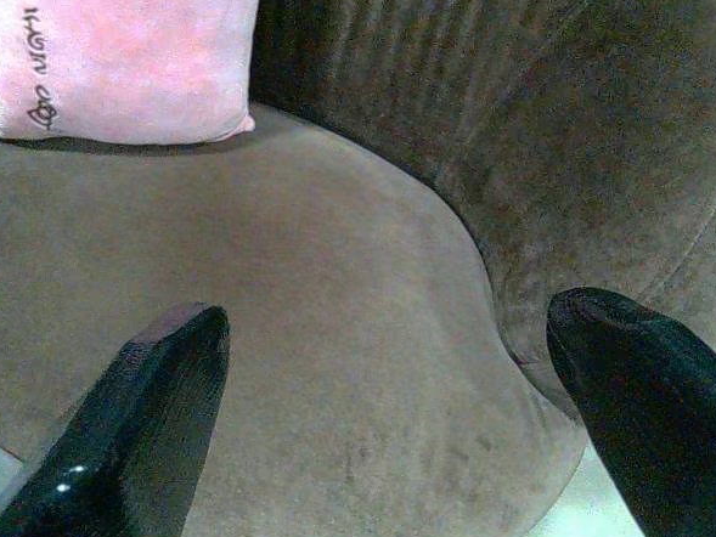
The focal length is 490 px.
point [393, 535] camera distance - 38.3 cm
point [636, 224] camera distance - 37.9 cm
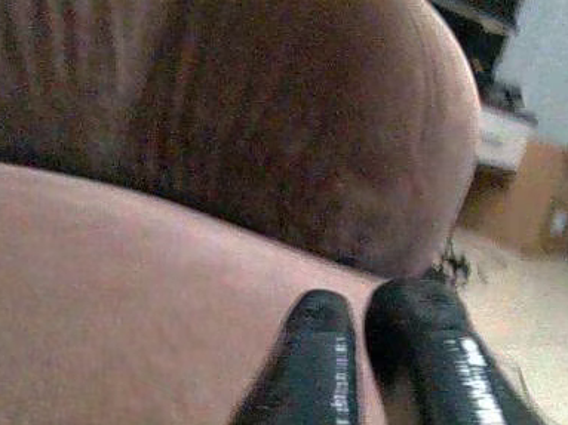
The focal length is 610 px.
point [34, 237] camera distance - 35.1 cm
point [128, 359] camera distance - 25.5 cm
